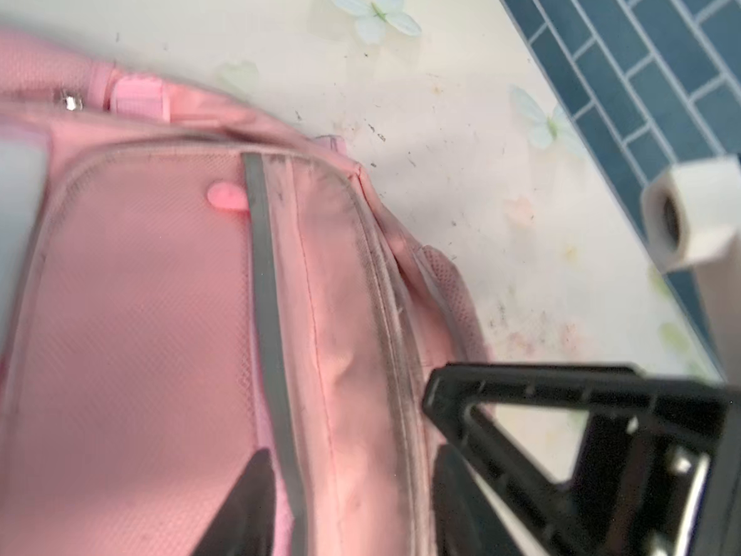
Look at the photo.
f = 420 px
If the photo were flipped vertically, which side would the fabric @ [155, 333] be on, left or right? left
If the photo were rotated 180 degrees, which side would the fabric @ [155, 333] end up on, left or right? right
